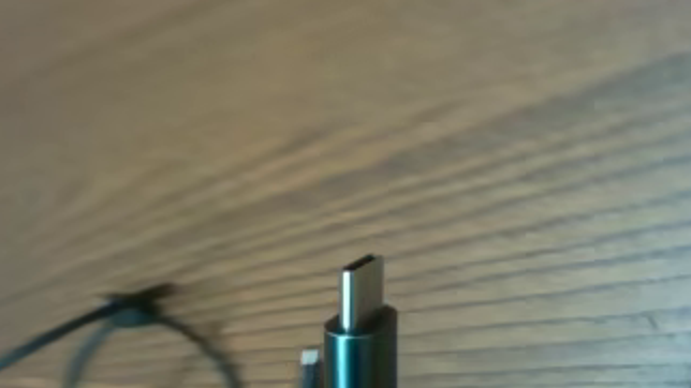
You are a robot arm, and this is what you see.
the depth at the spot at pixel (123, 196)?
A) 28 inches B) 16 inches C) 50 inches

B

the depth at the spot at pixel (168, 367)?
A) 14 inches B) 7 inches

A

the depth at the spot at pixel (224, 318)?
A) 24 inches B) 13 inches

B

